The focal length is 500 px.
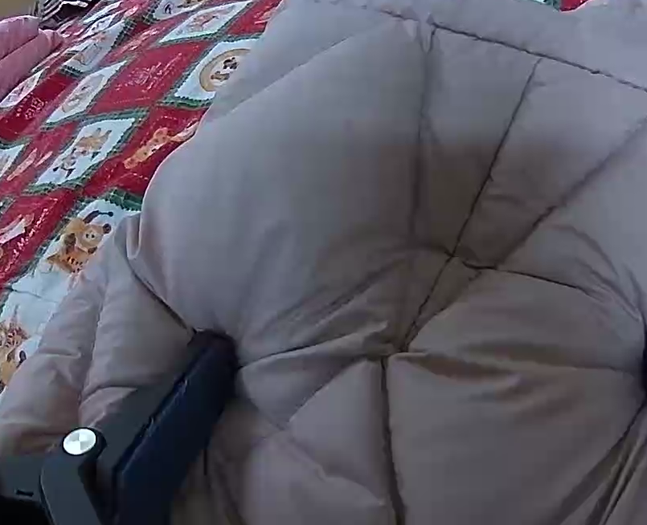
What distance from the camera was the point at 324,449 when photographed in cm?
9.0

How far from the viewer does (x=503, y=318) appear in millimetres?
93

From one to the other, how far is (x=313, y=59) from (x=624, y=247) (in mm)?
84

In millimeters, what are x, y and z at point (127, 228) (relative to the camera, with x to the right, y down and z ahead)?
(-53, -8, 126)

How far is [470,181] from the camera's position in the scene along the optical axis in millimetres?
105

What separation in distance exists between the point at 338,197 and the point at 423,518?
66 mm

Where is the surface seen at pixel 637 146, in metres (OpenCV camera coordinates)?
(0.070, -0.025, 0.092)

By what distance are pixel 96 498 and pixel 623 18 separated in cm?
15.5

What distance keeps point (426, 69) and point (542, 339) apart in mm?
66

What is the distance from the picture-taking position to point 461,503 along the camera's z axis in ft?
0.252

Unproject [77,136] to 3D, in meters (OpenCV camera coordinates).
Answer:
(-0.215, -0.097, 0.378)

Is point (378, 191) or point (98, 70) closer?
point (378, 191)

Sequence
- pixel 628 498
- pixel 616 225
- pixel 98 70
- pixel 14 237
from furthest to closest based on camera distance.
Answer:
pixel 98 70, pixel 14 237, pixel 616 225, pixel 628 498

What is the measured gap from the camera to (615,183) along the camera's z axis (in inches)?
3.68

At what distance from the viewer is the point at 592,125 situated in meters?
0.097

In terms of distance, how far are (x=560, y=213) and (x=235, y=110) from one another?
79 millimetres

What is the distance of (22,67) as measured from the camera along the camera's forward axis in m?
0.649

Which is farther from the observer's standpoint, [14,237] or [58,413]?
[14,237]

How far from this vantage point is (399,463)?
0.275ft

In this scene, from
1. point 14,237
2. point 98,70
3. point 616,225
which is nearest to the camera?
point 616,225

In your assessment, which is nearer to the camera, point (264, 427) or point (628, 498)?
point (628, 498)

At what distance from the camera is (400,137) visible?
4.17 inches

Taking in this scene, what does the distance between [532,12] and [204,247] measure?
9.7cm
